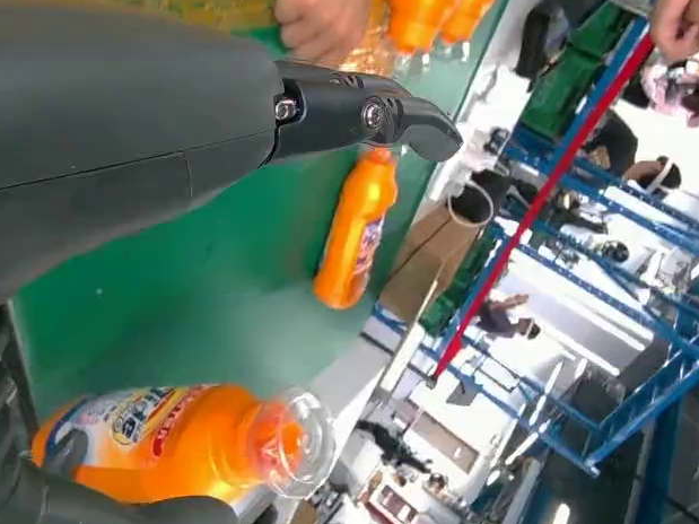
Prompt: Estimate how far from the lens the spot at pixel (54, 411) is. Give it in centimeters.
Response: 46.6 cm

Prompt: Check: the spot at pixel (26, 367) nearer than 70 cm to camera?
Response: yes

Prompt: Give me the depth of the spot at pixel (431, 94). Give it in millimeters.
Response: 775 mm

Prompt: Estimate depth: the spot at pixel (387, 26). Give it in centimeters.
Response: 53.3 cm

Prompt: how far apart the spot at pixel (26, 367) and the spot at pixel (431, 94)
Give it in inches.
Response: 25.9 in

